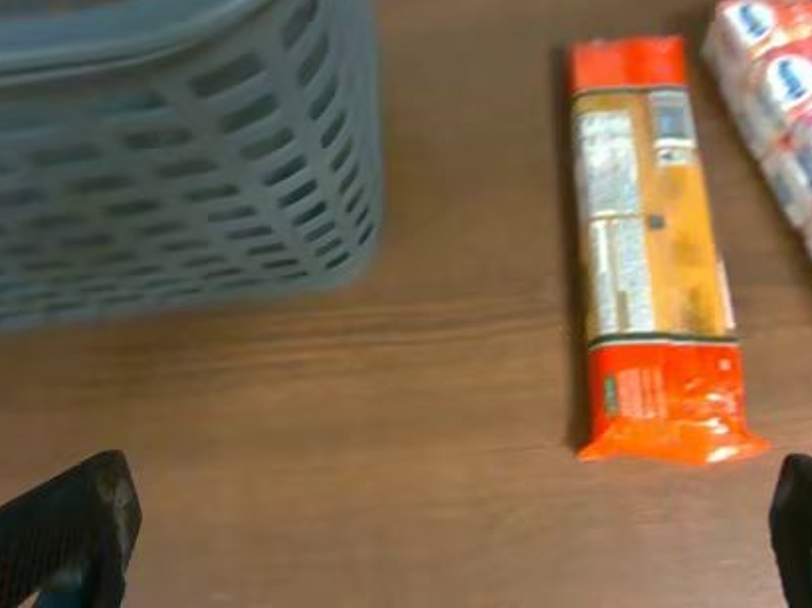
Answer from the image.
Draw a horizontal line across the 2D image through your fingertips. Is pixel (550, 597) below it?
Yes.

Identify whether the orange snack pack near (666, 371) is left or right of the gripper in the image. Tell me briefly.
I'd say right.

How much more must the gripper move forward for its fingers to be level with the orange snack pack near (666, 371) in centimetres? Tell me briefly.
I'd say 22.9 centimeters.

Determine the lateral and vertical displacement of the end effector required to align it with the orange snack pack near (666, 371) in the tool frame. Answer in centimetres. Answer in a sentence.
It's 11.7 centimeters right and 14.0 centimeters down in the gripper's frame.

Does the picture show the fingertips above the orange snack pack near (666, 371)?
No.

